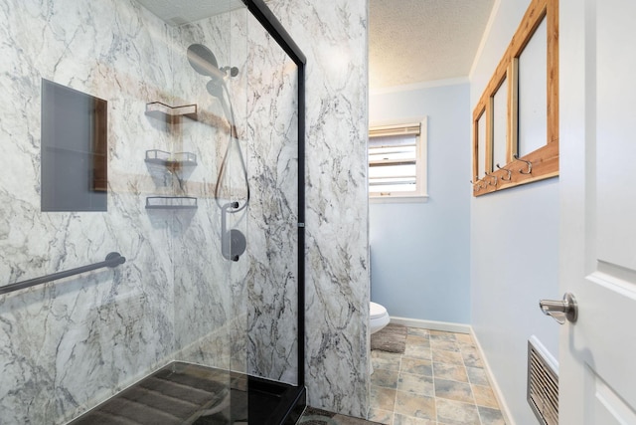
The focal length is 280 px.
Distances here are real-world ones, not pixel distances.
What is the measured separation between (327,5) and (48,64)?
1389mm

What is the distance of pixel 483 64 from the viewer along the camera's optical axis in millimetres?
2236

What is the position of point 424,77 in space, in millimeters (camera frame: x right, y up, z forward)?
(1052, 1331, 2752)

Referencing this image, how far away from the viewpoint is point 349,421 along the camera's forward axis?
1.56 metres

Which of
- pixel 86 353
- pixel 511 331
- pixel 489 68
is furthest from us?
pixel 489 68

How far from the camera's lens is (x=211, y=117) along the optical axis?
1233 mm

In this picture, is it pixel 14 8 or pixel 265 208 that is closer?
pixel 14 8

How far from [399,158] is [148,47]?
94.8 inches

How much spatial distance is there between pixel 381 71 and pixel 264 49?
131cm

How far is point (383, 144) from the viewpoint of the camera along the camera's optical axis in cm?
310

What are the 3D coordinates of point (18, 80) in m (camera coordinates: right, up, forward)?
(-1.07, 0.47, 1.00)

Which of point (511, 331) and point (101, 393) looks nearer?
point (101, 393)

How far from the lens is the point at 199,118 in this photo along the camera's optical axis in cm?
125

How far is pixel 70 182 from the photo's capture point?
1.13m

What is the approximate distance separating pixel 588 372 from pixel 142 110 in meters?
1.75

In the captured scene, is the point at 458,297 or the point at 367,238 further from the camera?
the point at 458,297

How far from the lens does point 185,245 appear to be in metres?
1.32

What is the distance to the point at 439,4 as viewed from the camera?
186cm

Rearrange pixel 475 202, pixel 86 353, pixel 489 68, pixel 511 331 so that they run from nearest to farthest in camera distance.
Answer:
1. pixel 86 353
2. pixel 511 331
3. pixel 489 68
4. pixel 475 202

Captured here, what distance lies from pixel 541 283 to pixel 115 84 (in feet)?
6.69

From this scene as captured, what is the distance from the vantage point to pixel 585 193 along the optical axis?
53 cm

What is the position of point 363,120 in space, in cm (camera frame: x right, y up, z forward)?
(26, 52, 158)

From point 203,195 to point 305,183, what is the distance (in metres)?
0.65
